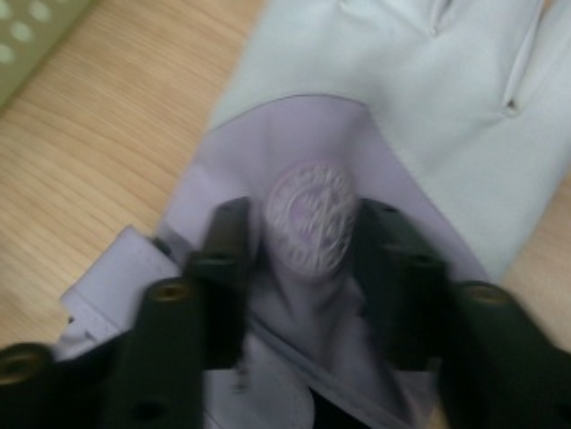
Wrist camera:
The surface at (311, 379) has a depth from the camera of 8.7 cm.
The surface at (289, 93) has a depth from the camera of 11.0 cm.
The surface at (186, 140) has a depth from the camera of 19.1 cm.
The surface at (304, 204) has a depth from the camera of 9.6 cm.
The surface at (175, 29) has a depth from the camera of 21.3 cm.
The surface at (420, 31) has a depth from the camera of 11.3 cm.
